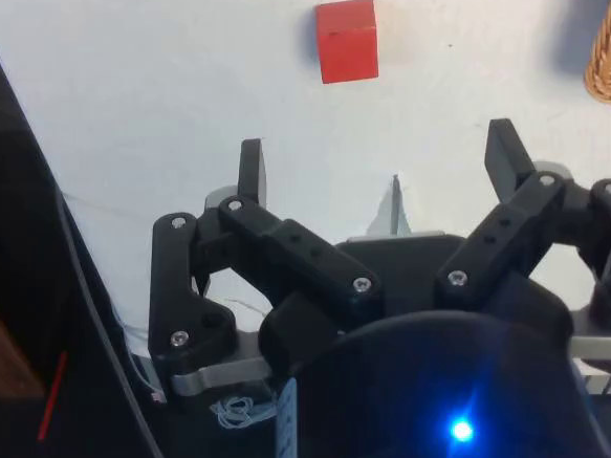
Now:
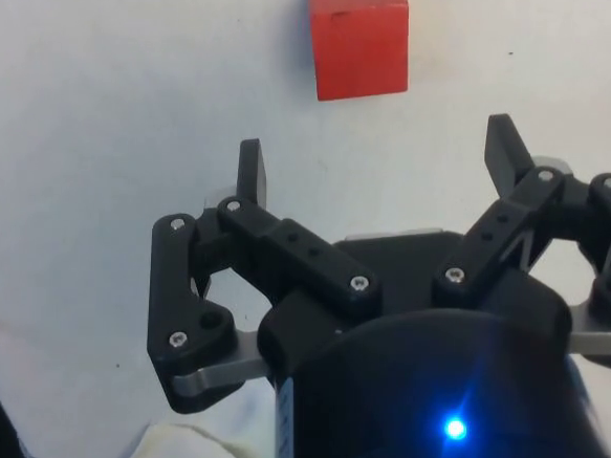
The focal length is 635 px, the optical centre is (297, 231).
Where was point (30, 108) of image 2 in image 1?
[135, 86]
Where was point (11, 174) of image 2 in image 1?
[120, 129]
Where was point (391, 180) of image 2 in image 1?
[376, 128]
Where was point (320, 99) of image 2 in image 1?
[324, 82]
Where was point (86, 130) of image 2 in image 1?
[171, 99]
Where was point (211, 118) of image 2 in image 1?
[253, 90]
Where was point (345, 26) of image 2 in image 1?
[338, 41]
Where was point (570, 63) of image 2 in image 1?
[491, 50]
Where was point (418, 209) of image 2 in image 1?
[395, 147]
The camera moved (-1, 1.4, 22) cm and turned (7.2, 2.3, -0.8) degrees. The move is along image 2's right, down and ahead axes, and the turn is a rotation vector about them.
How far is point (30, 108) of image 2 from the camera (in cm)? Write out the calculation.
In image 1: (135, 86)
Lens distortion: small
Without the rotation = (135, 86) rotated by (-7.2, -2.3, 0.8) degrees = (113, 165)
Shift in x = 113 − 30 = 83 px
Pixels from centre = 113 − 297 = -184 px
Depth = (focal length × move right − pixels from centre × move ahead) / shift = (635 × (-1) − (-184) × 22) / 83 = (-635 − (-4048)) / 83 = 3413 / 83 = 41.1 cm
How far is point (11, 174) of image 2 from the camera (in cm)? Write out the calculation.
In image 1: (120, 129)
Lens distortion: small
Without the rotation = (120, 129) rotated by (-7.2, -2.3, 0.8) degrees = (95, 206)
Shift in x = 95 − 11 = 84 px
Pixels from centre = 95 − 297 = -202 px
Depth = (focal length × move right − pixels from centre × move ahead) / shift = (635 × (-1) − (-202) × 22) / 84 = (-635 − (-4444)) / 84 = 3809 / 84 = 45.3 cm
